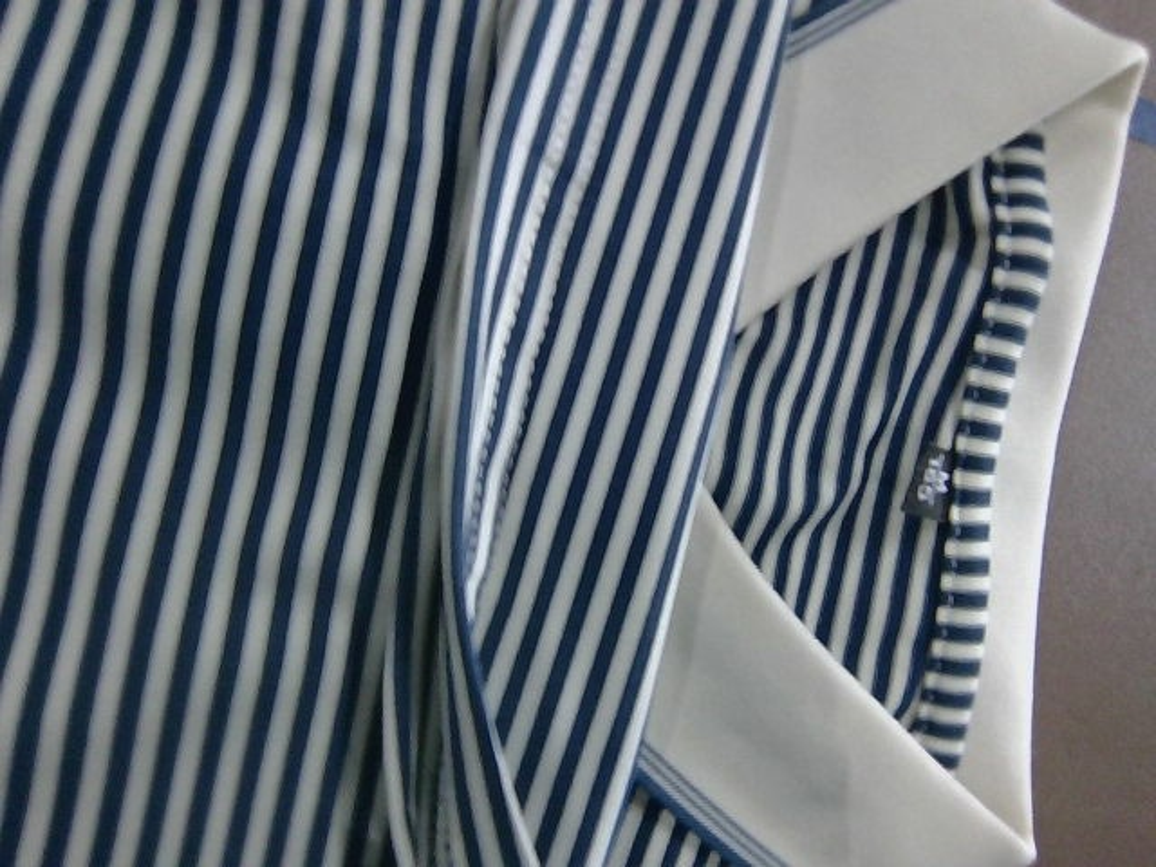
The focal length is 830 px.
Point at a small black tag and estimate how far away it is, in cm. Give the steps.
Pixel: (929, 492)
Edges: (922, 517), (941, 448)
Span in the image = sqrt((941 - 922)^2 + (517 - 448)^2) = 72 px
Physical span ≈ 1.4 cm
Depth = focal length * physical span / span in the image = 830 * 1.4 / 72 = 16.1 cm
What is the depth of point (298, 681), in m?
0.133
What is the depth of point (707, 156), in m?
0.143
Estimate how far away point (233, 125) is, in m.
0.126
